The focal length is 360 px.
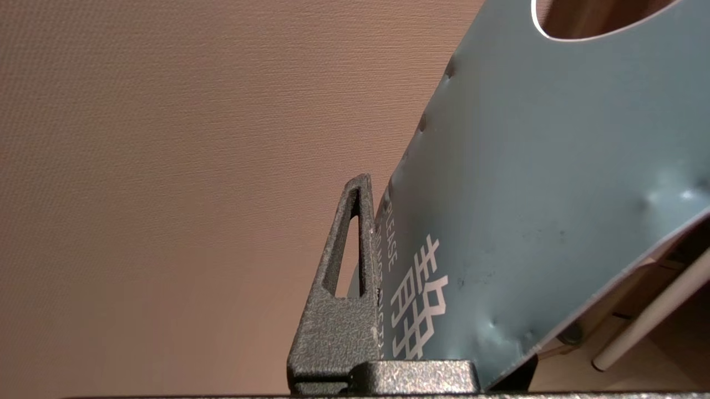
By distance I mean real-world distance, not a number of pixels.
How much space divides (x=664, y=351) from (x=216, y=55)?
1538mm

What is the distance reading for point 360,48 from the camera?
185mm

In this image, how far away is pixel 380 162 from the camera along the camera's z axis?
0.774 ft

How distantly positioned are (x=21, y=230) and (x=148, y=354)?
13.7 cm

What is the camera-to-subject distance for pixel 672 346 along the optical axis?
3.802ft

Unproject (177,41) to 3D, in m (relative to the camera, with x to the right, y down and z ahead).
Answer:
(-0.076, -0.069, 0.154)

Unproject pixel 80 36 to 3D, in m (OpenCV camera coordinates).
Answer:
(-0.108, -0.065, 0.141)

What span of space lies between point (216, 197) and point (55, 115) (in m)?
0.08

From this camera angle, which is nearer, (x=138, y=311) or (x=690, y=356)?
(x=138, y=311)

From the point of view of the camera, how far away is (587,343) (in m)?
1.13

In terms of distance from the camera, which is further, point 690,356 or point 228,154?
point 690,356

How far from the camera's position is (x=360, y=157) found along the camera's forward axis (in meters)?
0.23

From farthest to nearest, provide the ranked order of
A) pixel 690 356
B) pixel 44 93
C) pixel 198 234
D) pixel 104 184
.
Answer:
pixel 690 356
pixel 198 234
pixel 104 184
pixel 44 93

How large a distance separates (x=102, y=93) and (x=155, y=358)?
0.690 ft

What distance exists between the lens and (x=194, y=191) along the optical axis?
0.20 meters

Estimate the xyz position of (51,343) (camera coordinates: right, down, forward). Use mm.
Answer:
(-195, 90, 229)

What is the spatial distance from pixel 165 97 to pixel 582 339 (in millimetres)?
1271

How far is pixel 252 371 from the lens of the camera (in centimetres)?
34.2

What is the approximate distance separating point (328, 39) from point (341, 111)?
40 mm

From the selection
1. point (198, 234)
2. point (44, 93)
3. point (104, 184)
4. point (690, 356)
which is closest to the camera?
point (44, 93)

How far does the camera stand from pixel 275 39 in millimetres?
168

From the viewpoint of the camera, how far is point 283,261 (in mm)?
261

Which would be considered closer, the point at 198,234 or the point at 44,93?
the point at 44,93
